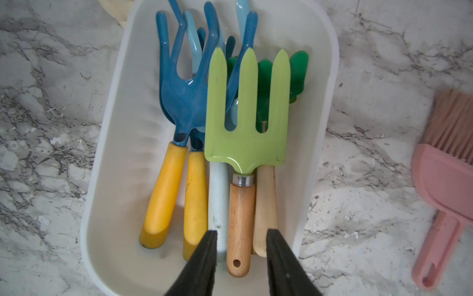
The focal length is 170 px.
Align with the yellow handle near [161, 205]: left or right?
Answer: Left
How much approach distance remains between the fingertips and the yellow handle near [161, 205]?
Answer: About 4.5 cm
